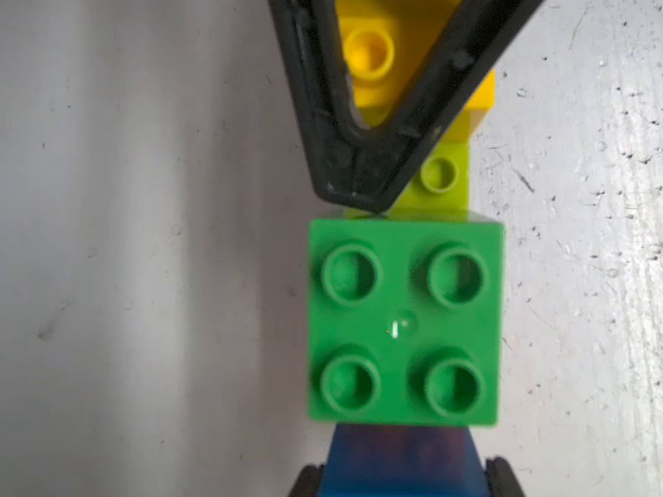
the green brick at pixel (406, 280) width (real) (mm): 33
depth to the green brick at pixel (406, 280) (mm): 79
